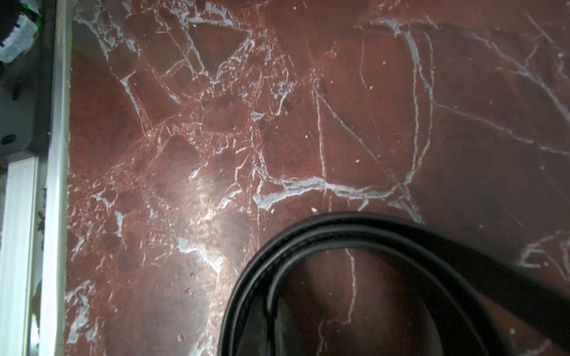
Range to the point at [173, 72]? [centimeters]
About 15.1 cm.

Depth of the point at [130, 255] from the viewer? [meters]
About 0.122 m.

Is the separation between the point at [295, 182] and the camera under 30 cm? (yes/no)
Yes.

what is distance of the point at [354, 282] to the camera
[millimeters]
About 115 mm.

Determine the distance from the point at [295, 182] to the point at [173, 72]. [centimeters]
About 11.4 cm.

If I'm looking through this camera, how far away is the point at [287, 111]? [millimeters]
About 140 mm.

